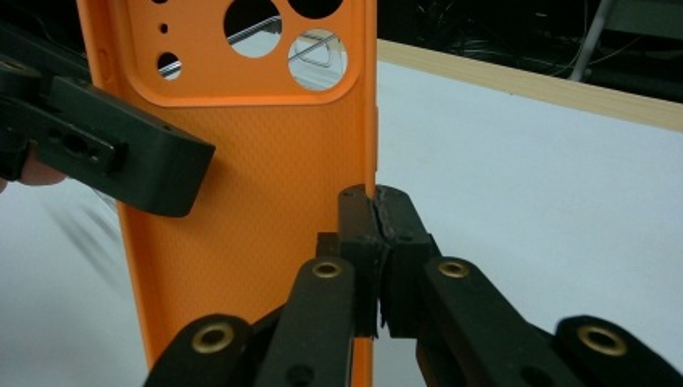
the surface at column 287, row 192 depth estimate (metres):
0.100
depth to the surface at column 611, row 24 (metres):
1.299
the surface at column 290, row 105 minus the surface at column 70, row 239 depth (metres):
-0.189
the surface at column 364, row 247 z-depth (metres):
0.071
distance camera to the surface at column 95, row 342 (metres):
0.217
